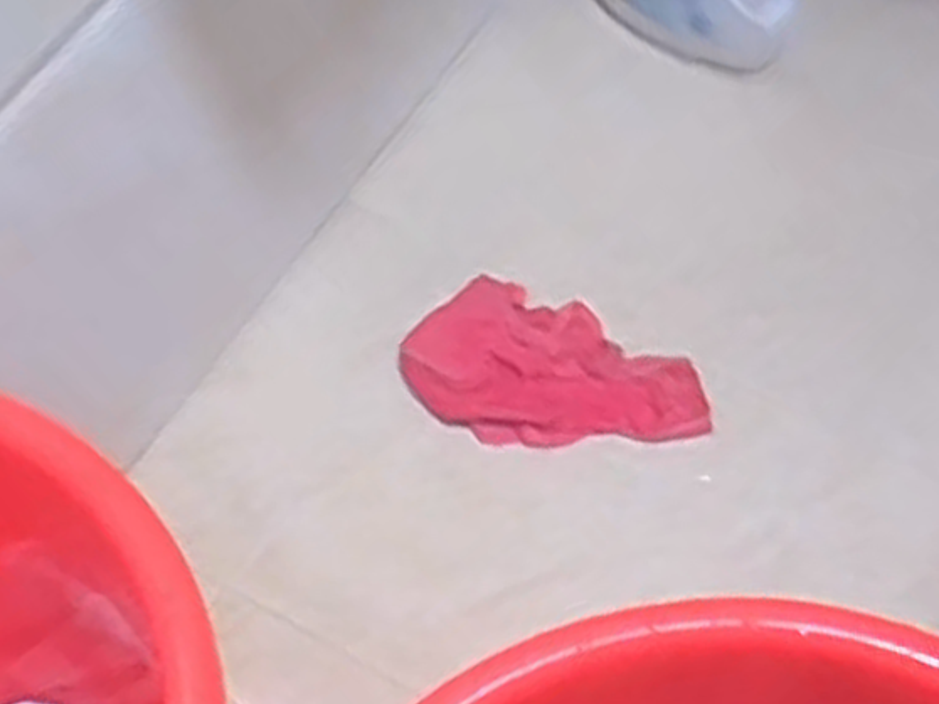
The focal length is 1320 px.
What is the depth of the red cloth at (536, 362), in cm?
90.9
